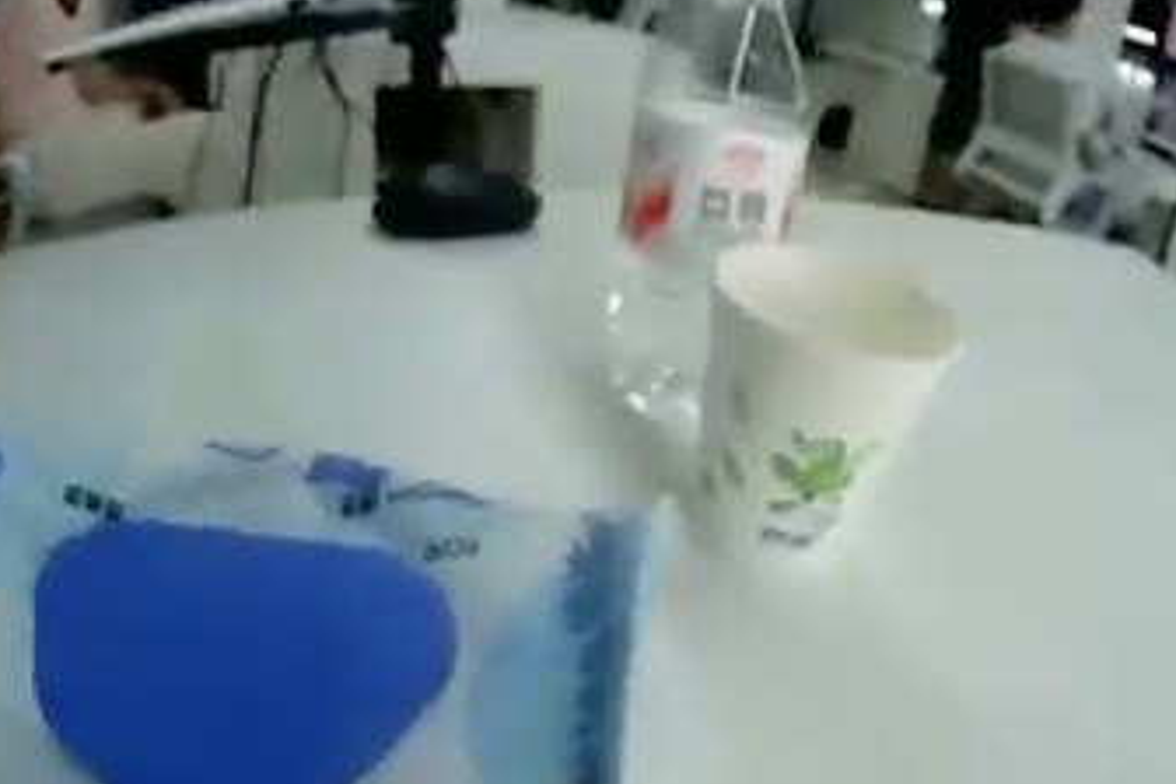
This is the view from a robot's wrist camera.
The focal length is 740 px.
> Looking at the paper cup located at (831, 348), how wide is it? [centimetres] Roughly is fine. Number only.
6
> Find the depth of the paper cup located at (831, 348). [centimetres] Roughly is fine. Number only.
17
